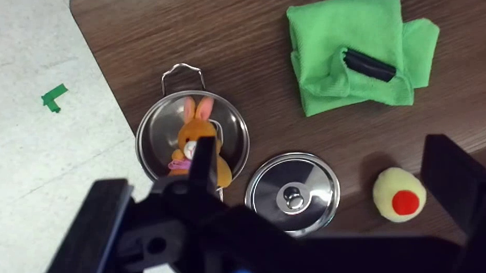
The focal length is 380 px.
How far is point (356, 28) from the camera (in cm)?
30.9
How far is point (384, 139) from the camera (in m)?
0.379
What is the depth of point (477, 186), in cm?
12.9
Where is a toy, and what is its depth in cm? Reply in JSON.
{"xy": [399, 191], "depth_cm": 35.7}
